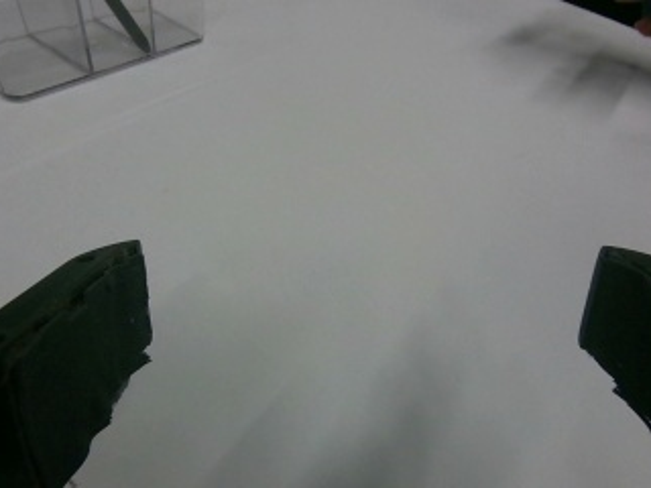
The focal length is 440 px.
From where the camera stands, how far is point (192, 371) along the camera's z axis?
13.9 centimetres

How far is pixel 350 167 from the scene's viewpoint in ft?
0.739

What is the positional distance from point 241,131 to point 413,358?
144 mm

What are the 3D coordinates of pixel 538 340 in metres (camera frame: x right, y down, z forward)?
(0.084, 0.038, 0.174)

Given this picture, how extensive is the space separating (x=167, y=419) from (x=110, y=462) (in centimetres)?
1.7

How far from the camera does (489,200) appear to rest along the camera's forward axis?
229 mm

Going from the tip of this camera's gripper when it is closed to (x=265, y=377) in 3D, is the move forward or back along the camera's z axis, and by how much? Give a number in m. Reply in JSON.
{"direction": "forward", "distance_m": 0.029}

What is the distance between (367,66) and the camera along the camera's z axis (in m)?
0.306

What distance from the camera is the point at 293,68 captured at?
28.5 centimetres

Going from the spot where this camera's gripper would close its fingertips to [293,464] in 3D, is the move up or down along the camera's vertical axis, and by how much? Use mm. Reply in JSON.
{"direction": "down", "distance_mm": 56}

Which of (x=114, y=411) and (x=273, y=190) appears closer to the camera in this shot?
(x=114, y=411)

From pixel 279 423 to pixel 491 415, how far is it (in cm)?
7.2

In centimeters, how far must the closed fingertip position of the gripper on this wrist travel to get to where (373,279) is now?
6.7

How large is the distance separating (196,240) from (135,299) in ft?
0.314

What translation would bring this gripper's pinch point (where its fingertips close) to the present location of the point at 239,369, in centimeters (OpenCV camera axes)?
(-3.7, 3.3, 2.9)

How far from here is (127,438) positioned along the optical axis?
0.404 ft

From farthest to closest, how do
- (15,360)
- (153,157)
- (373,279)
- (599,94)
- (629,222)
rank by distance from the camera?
(599,94) → (629,222) → (153,157) → (373,279) → (15,360)

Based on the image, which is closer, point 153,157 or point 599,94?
point 153,157

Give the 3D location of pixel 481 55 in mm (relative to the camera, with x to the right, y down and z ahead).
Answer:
(126, -152, 356)

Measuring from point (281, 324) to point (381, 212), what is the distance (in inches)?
3.07

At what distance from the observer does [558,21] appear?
1.489ft

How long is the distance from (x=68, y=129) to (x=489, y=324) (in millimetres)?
207

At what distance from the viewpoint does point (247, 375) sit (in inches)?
5.60

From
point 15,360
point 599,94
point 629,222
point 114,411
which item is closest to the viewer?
point 15,360

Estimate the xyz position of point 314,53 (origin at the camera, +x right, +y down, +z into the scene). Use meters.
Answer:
(-0.008, -0.131, 0.304)

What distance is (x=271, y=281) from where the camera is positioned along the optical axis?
0.169m
